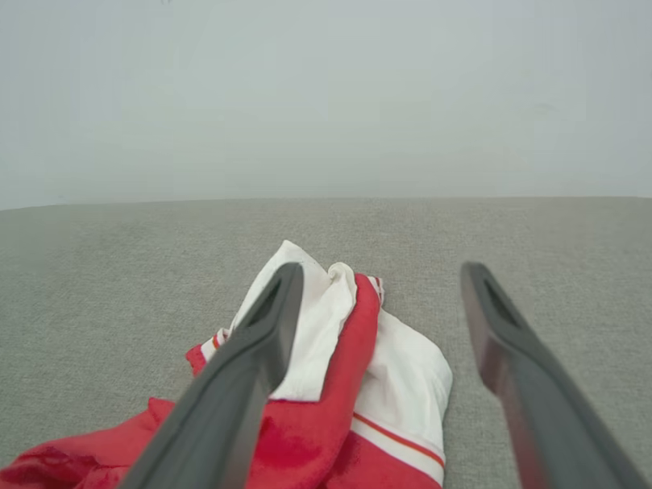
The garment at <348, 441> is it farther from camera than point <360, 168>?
Nope.
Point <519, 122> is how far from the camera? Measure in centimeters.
~57.0 centimeters.
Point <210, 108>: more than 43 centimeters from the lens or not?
Yep.
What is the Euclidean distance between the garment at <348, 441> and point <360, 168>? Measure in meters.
~0.522 meters.
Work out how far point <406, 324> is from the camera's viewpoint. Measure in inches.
~11.5 inches.
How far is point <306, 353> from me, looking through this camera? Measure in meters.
~0.233 meters.
